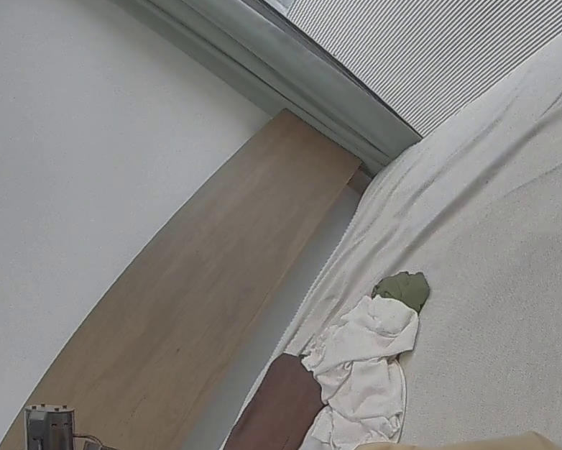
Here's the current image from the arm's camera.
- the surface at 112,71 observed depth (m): 1.394
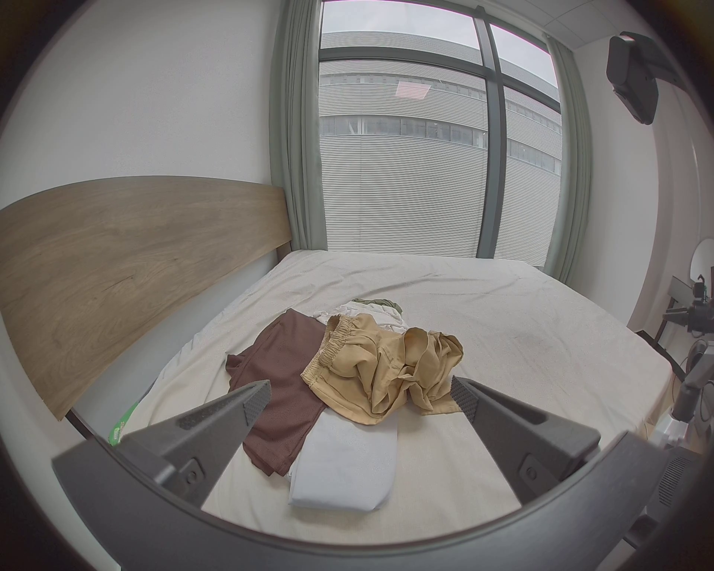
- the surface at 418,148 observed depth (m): 1.229
